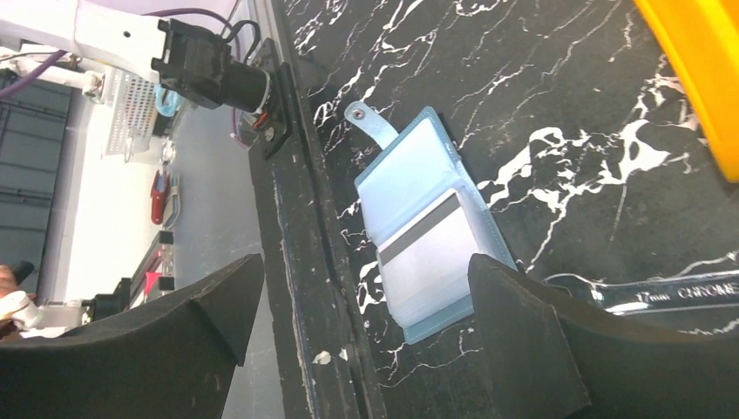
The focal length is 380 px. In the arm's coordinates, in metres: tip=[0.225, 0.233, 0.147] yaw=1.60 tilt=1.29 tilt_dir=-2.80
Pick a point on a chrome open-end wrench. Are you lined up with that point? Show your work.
Chrome open-end wrench: pixel (707, 290)
Spot straight below the gripper: (512, 280)
Offset right in the image ≈ 0.094 m
Offset up in the image ≈ -0.013 m
Image right, in the arm's axes = (cos(yaw), sin(yaw)) = (cos(1.60), sin(1.60)) = (-0.029, 1.000)
Image up, in the arm's axes = (-sin(yaw), cos(yaw)) = (-1.000, -0.029)
Move = offset right · image right + offset up · image up = 0.094 · (-0.029, 1.000) + (-0.013) · (-1.000, -0.029) = (0.010, 0.094) m
Goal = tip + move = (0.225, 0.233) + (0.010, 0.094) = (0.235, 0.327) m
Distance to move = √(0.010² + 0.094²) = 0.095 m
Lined up (within 0.02 m)? 0.095 ≥ 0.02, so no
